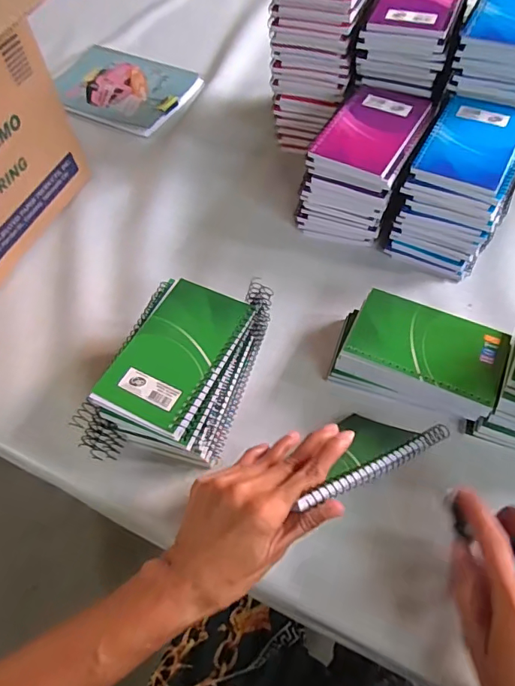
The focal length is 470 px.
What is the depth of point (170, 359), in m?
0.388
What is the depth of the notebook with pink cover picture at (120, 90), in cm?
74.5
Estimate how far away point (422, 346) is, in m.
0.415
